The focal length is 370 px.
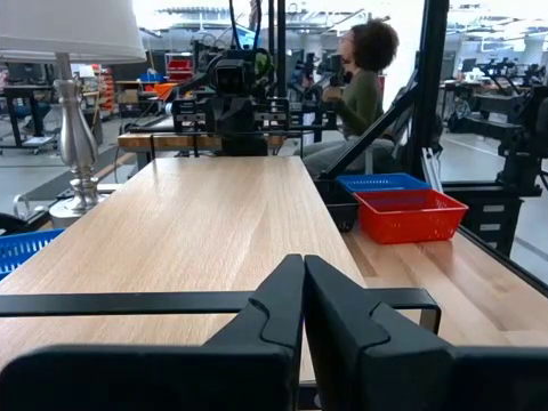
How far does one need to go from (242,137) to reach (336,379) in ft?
1.86

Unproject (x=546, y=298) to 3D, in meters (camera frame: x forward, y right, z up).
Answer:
(0.448, 0.335, -0.115)

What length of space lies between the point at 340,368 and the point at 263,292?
0.02m

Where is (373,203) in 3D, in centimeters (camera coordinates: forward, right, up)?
(66.9, 18.1, 0.3)

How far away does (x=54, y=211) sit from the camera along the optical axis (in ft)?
2.10

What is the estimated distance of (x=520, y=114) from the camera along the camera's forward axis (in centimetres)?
74.8

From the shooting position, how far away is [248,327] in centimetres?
6.2

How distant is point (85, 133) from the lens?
0.62 metres

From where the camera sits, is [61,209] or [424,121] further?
[424,121]

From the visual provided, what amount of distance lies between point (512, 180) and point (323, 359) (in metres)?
0.91

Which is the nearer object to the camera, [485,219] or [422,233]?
[422,233]

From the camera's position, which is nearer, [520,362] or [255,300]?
[520,362]

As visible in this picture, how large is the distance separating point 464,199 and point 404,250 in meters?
0.32

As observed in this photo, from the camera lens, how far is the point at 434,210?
0.57 meters

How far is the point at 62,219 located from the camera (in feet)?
2.04

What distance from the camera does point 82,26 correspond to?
49.4 centimetres

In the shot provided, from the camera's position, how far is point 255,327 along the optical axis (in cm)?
6.2

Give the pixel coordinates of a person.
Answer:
(361, 85)
